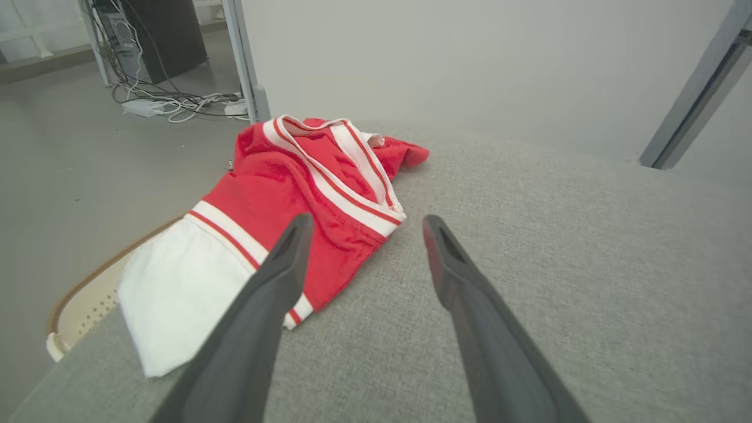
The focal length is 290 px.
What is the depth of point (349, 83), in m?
0.738
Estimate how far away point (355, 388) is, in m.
0.142
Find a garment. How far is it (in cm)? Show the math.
Position in the image: (281, 200)
Endpoints: (145, 375), (362, 132)
Apparent size = sqrt((362 - 145)^2 + (375 - 132)^2) = 326 px
Actual size ≈ 21.2 cm
Distance from the camera = focal length * actual size / apparent size = 290 * 21.2 / 326 = 18.9 cm
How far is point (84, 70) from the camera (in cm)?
188.1
